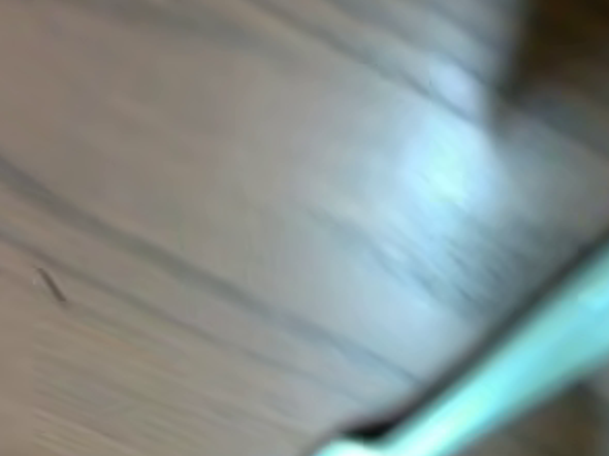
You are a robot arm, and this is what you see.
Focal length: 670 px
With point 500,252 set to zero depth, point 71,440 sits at 3.7 inches.
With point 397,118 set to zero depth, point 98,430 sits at 3.6 inches.
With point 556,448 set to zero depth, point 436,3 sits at -1.7 inches.
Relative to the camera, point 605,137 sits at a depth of 5.0 inches.
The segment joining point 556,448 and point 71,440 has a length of 6.4 inches.
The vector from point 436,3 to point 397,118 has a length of 1.0 inches.
